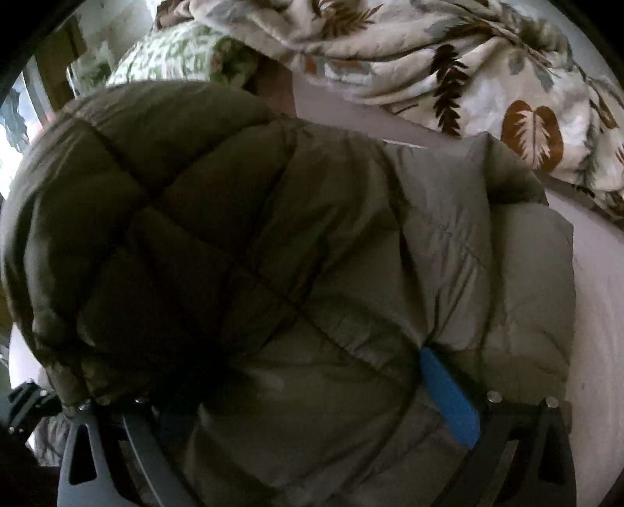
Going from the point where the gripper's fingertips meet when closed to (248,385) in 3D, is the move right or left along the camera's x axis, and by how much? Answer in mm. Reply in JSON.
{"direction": "left", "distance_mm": 28}

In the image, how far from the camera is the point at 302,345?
9.0 cm

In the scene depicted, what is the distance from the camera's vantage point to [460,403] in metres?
0.07

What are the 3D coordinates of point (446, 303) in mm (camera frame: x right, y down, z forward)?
(57, 13, 94)

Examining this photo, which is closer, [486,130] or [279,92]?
[486,130]

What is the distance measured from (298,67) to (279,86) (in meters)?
0.07

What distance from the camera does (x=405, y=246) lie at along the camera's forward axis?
100 millimetres

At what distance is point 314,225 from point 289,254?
0.59 inches

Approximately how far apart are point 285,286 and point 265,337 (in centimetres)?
2.2

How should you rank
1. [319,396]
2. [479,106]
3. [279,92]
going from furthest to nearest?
[279,92] > [479,106] > [319,396]

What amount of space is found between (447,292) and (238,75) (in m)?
0.39

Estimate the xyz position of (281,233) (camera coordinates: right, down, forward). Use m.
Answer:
(-0.013, -0.015, 0.091)

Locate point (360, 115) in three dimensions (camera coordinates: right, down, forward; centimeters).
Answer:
(6.8, -23.8, 30.2)

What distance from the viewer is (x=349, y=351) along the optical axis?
0.09 meters

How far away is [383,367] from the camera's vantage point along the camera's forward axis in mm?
92

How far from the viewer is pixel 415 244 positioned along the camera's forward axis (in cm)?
10.0

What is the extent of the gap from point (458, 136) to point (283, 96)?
0.28 m

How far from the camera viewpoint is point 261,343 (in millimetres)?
90

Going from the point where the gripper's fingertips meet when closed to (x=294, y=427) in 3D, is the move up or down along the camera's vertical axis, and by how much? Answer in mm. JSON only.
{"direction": "down", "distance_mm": 22}

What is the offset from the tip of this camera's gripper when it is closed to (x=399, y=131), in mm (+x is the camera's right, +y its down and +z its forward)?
(124, -251, 172)

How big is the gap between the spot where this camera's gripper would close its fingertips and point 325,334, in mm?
39

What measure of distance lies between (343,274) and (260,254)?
3.3 cm

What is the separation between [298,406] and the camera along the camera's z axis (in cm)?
8.3

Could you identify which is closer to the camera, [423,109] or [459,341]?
[459,341]

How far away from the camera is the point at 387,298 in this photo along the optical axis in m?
0.09

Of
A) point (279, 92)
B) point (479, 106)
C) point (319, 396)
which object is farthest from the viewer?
point (279, 92)

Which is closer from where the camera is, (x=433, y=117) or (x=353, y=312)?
(x=353, y=312)
